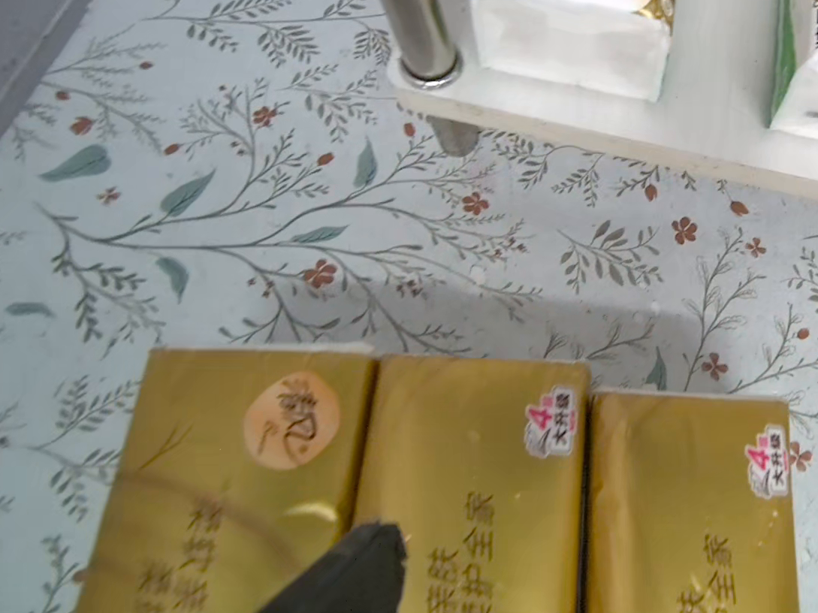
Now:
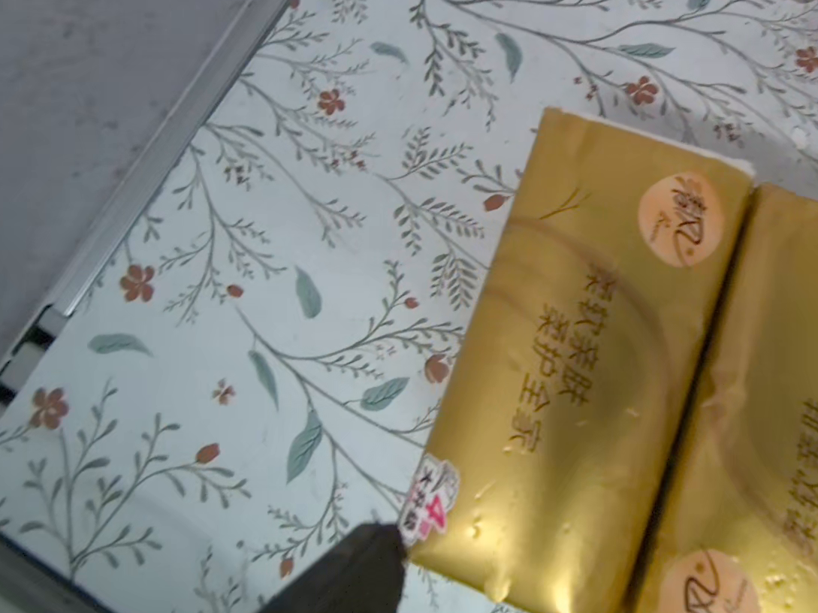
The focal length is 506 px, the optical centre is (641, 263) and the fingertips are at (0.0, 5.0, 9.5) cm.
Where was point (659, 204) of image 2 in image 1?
[265, 414]
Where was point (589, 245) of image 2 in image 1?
[192, 480]
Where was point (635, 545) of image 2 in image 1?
out of view
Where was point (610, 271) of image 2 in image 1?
[215, 500]
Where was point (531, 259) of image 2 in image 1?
[132, 516]
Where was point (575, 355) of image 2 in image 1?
[180, 602]
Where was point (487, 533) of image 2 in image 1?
out of view
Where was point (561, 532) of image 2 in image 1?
out of view
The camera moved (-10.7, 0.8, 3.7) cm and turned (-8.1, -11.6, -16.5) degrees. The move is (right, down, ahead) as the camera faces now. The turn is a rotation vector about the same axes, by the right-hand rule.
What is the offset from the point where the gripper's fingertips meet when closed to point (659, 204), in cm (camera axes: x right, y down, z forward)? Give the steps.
In image 1: (265, 414)
Lens distortion: small
With the camera's turn undone = (265, 414) rotated by (8.1, 11.6, 16.5) degrees = (395, 243)
Shift in x = 395 − 659 = -264 px
Pixels from centre = 395 − 641 = -246 px
Depth = (focal length × move right − pixels from centre × move ahead) / shift = (506 × (-10.7) − (-246) × 3.7) / (-264) = (-5414.2 − (-910.2)) / (-264) = -4504 / (-264) = 17.1 cm
Right of the camera = (x − centre x) × depth / focal length = (659 − 641) × 17.1 / 506 = 0.6 cm
Down from the camera = (y − centre y) × depth / focal length = (204 − 263) × 17.1 / 506 = -2.0 cm
Offset = (right, down, depth) − fingertips = (0.6, -2.0, 17.1) − (0.0, 5.0, 9.5) = (0.6, -7.0, 7.6) cm
Between the fingers? no
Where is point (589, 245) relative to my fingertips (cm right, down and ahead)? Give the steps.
In image 1: (192, 480)
Lens distortion: small
With the camera's turn undone = (192, 480) rotated by (8.1, 11.6, 16.5) degrees = (333, 278)
Shift in x = 333 − 589 = -256 px
Pixels from centre = 333 − 641 = -308 px
Depth = (focal length × move right − pixels from centre × move ahead) / shift = (506 × (-10.7) − (-308) × 3.7) / (-256) = (-5414.2 − (-1139.6)) / (-256) = -4274.6 / (-256) = 16.7 cm
Right of the camera = (x − centre x) × depth / focal length = (589 − 641) × 16.7 / 506 = -1.7 cm
Down from the camera = (y − centre y) × depth / focal length = (245 − 263) × 16.7 / 506 = -0.6 cm
Offset = (right, down, depth) − fingertips = (-1.7, -0.6, 16.7) − (0.0, 5.0, 9.5) = (-1.7, -5.6, 7.2) cm
Between the fingers? no
